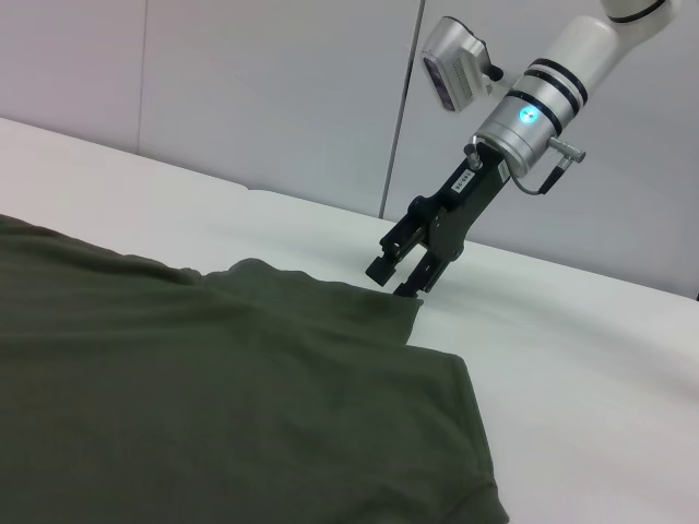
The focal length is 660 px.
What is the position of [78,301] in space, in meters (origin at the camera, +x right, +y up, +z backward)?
(-0.191, -0.026, -0.485)

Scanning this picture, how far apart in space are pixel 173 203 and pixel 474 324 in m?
0.378

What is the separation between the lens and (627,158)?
29.11 inches

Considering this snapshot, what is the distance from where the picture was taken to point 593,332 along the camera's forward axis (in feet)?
1.968

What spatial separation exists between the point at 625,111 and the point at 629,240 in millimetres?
144

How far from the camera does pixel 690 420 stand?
0.472m

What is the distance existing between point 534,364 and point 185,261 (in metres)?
0.311

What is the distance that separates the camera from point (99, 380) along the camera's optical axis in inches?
15.55

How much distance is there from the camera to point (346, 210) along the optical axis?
860mm

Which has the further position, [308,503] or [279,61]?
[279,61]

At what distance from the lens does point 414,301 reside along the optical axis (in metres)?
0.566

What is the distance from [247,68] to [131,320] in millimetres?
482

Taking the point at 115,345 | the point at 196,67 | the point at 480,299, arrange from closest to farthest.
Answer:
the point at 115,345, the point at 480,299, the point at 196,67

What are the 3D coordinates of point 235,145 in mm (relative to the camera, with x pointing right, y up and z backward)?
(-142, 161, -890)

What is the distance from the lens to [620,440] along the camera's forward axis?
433mm

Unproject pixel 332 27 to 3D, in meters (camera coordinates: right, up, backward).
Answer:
(-0.011, 0.286, -0.802)

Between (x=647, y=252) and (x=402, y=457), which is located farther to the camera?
(x=647, y=252)

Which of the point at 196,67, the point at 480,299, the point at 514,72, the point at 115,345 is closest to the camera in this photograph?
the point at 115,345

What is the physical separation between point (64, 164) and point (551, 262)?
0.606 m

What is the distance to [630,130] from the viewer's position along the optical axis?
73.0cm

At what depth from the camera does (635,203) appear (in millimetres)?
750

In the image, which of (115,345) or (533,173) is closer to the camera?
(115,345)

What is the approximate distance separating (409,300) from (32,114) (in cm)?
70.7
